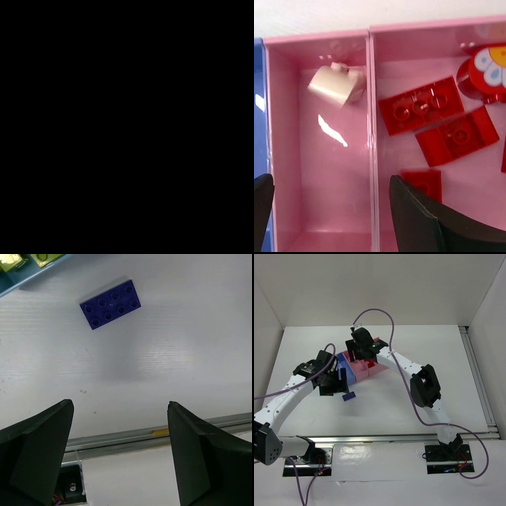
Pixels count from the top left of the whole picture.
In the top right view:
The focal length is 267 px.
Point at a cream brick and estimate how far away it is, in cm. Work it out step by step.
Pixel: (336, 87)
Edge pixels: (332, 103), (342, 63)
Apparent size = √((342 − 332)² + (103 − 63)²) = 41 px
Actual size ≈ 3.2 cm
Depth = focal length × actual size / apparent size = 267 × 3.2 / 41 = 20.8 cm
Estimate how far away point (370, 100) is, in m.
0.18
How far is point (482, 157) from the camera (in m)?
0.23
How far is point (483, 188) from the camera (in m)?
0.24
